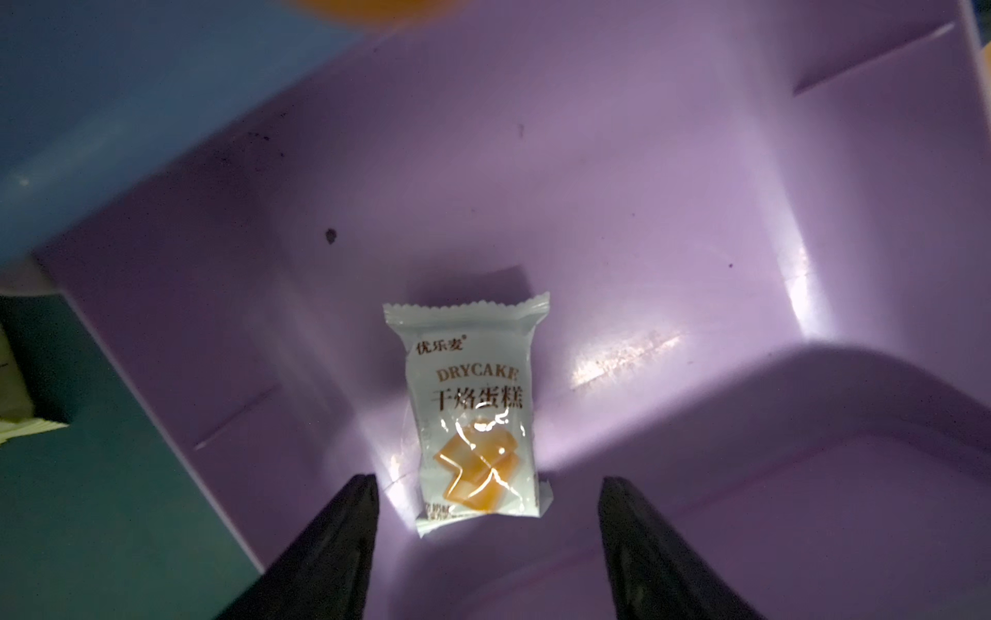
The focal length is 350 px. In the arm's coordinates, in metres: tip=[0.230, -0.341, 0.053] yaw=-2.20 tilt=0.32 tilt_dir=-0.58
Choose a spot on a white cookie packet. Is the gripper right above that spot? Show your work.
White cookie packet: pixel (469, 382)
Going straight down, the gripper lands at: (491, 453)
Error right in the picture ≈ -0.006 m
Error up in the picture ≈ 0.024 m
Picture right, in the arm's axes = (cos(yaw), sin(yaw)) = (cos(-2.20), sin(-2.20)) = (-0.589, -0.808)
Picture up, in the arm's axes = (-sin(yaw), cos(yaw)) = (0.808, -0.589)
Move = error right × picture right + error up × picture up = -0.006 × (-0.589, -0.808) + 0.024 × (0.808, -0.589) = (0.023, -0.009) m
New position = tip + move = (0.230, -0.341) + (0.023, -0.009) = (0.253, -0.350) m
Length of the move = √(0.023² + (-0.009)²) = 0.025 m
Lined up (within 0.02 m)? 0.025 ≥ 0.02, so no
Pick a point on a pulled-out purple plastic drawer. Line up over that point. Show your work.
Pulled-out purple plastic drawer: pixel (720, 169)
Going straight down, the gripper lands at: (491, 453)
Error right in the picture ≈ 0.075 m
Error up in the picture ≈ 0.087 m
Picture right, in the arm's axes = (cos(yaw), sin(yaw)) = (cos(-2.20), sin(-2.20)) = (-0.589, -0.808)
Picture up, in the arm's axes = (-sin(yaw), cos(yaw)) = (0.808, -0.589)
Move = error right × picture right + error up × picture up = 0.075 × (-0.589, -0.808) + 0.087 × (0.808, -0.589) = (0.026, -0.112) m
New position = tip + move = (0.230, -0.341) + (0.026, -0.112) = (0.256, -0.453) m
Length of the move = √(0.026² + (-0.112)²) = 0.115 m
Lined up already (within 0.02 m)? 0.115 ≥ 0.02, so no
